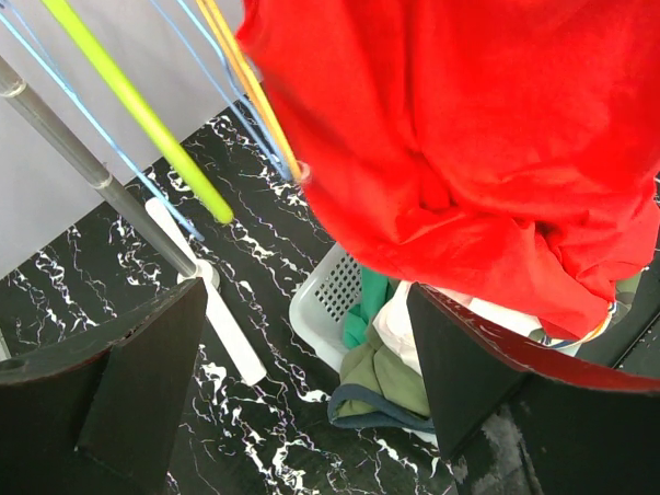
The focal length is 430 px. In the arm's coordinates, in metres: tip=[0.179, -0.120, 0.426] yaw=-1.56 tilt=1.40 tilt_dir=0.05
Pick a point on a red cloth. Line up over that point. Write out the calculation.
Red cloth: pixel (469, 112)
Going straight down, the gripper lands at: (373, 416)
Error right in the picture ≈ 0.089 m
Error up in the picture ≈ 0.152 m
Picture right, in the arm's axes = (cos(yaw), sin(yaw)) = (cos(-1.56), sin(-1.56)) = (0.011, -1.000)
Picture up, in the arm's axes = (-sin(yaw), cos(yaw)) = (1.000, 0.011)
Move = error right * picture right + error up * picture up = 0.089 * (0.011, -1.000) + 0.152 * (1.000, 0.011) = (0.153, -0.087) m
Goal = tip + move = (0.179, -0.120) + (0.153, -0.087) = (0.332, -0.207) m
Length of the move = sqrt(0.153^2 + (-0.087)^2) = 0.176 m
Lined up to begin with (within 0.02 m)? 0.176 >= 0.02, so no
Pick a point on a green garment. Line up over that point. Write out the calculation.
Green garment: pixel (377, 289)
Going straight down, the gripper lands at: (373, 416)
Error right in the picture ≈ 0.011 m
Error up in the picture ≈ 0.146 m
Picture right, in the arm's axes = (cos(yaw), sin(yaw)) = (cos(-1.56), sin(-1.56)) = (0.011, -1.000)
Picture up, in the arm's axes = (-sin(yaw), cos(yaw)) = (1.000, 0.011)
Move = error right * picture right + error up * picture up = 0.011 * (0.011, -1.000) + 0.146 * (1.000, 0.011) = (0.146, -0.009) m
Goal = tip + move = (0.179, -0.120) + (0.146, -0.009) = (0.325, -0.129) m
Length of the move = sqrt(0.146^2 + (-0.009)^2) = 0.146 m
Lined up to begin with (within 0.02 m)? 0.146 >= 0.02, so no
